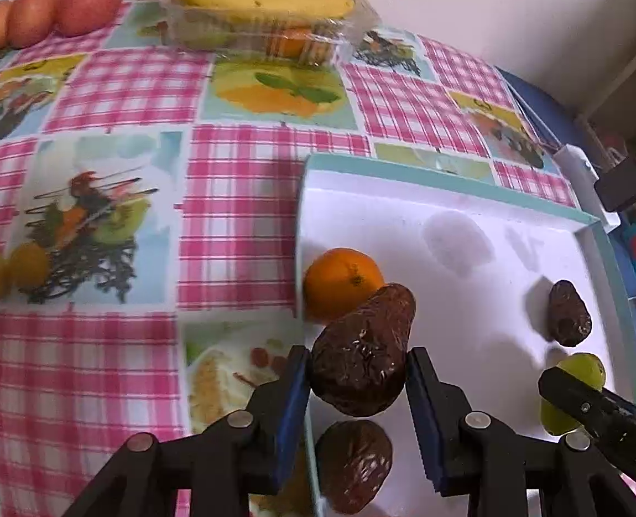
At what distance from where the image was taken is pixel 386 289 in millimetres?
134

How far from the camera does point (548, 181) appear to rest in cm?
28.6

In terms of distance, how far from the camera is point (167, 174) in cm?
18.9

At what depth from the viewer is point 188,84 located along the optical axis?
22.2cm

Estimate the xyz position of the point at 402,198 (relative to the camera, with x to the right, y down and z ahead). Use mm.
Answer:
(55, -40, 217)

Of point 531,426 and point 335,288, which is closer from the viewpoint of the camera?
point 335,288

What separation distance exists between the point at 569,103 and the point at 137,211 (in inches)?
27.74

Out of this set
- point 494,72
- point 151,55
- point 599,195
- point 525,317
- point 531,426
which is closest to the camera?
point 531,426

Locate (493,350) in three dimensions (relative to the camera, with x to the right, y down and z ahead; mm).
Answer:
(109, 58, 187)

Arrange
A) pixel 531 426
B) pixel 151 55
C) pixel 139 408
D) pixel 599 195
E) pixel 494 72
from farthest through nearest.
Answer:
pixel 494 72
pixel 599 195
pixel 151 55
pixel 531 426
pixel 139 408

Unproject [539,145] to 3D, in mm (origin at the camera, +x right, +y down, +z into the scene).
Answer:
(263, -139, 330)

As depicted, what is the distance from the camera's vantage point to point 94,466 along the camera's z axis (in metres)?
0.112

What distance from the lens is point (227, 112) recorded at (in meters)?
0.216

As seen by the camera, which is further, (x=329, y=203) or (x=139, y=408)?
(x=329, y=203)

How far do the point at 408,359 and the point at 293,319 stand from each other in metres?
0.078

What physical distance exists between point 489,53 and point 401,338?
0.501 meters

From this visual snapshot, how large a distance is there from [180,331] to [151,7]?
373mm

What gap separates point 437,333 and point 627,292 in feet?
0.948

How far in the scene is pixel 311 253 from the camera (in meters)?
0.185

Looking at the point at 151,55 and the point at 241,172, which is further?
the point at 151,55

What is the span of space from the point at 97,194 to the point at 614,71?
77.2cm

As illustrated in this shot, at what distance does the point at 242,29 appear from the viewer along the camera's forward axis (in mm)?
222

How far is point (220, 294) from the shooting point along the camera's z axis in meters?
0.168
